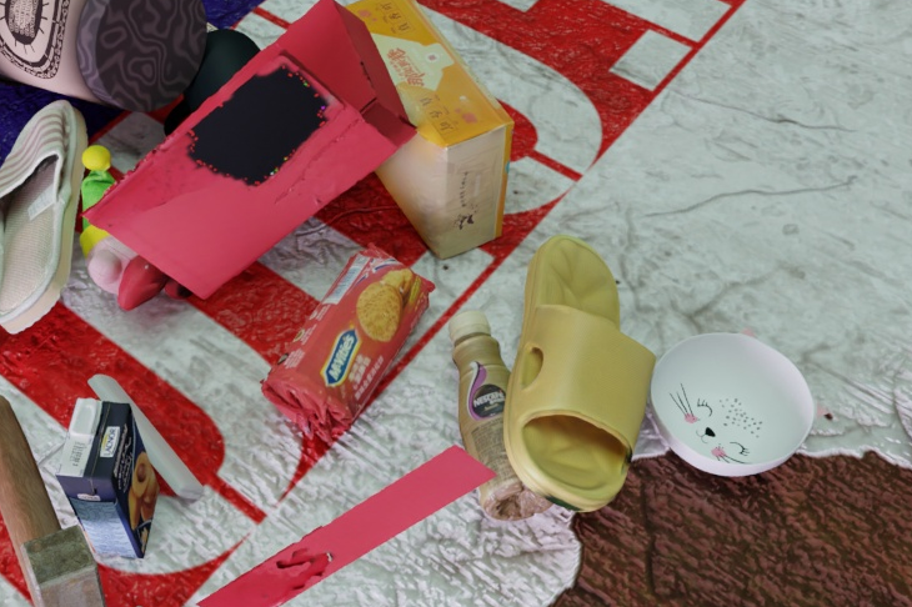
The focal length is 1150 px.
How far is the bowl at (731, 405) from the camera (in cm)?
85.6
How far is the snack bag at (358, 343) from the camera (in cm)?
90.9
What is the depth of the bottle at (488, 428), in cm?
86.9
